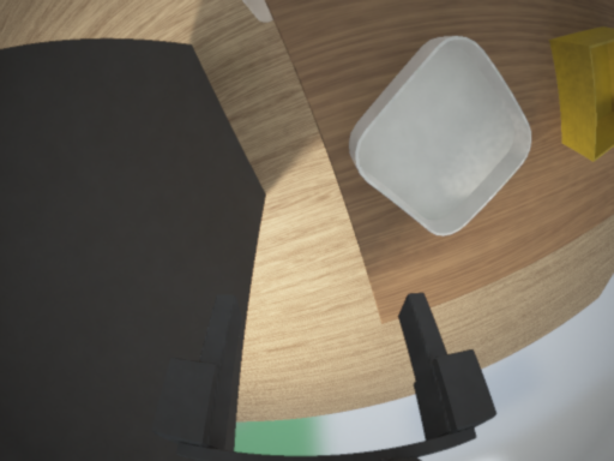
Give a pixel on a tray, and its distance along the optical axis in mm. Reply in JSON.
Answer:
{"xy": [443, 135], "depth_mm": 289}

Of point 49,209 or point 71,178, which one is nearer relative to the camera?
point 49,209

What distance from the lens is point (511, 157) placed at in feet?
0.954

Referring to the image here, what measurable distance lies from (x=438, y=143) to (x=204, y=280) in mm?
539

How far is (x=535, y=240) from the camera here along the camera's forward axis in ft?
1.361

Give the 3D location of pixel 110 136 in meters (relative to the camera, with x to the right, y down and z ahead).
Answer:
(-0.369, -0.177, 0.372)

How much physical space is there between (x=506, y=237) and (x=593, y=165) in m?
0.295

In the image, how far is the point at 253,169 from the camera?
1203 millimetres

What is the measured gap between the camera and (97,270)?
293 mm

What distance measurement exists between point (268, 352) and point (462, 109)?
7.865 feet

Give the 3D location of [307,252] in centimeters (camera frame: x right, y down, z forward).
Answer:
(0.4, 12.9, 151.9)

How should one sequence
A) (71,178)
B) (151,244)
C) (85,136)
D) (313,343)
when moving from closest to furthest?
(71,178) < (85,136) < (151,244) < (313,343)

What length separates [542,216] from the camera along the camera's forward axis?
0.378m

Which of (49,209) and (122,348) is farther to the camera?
(122,348)

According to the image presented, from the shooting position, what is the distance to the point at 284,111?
1048mm

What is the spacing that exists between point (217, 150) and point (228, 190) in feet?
0.499

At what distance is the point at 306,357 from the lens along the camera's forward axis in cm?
229.9

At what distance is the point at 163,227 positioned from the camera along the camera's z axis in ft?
1.572
